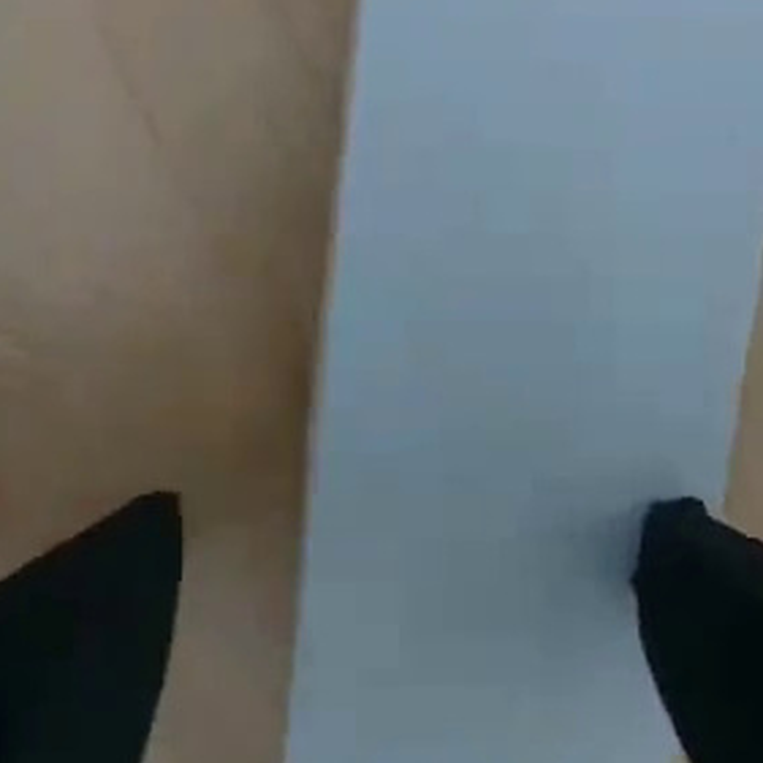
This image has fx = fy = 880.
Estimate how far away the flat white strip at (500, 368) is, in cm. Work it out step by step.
Physical size ≈ 4.6 cm
Edge pixels: (326, 350), (734, 394)
Apparent size = √((734 − 326)² + (394 − 350)²) = 410 px
Distance = focal length × physical size / apparent size = 880 × 4.6 / 410 = 9.9 cm
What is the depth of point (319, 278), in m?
0.11
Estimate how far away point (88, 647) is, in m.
0.08
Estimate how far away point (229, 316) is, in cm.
11.3
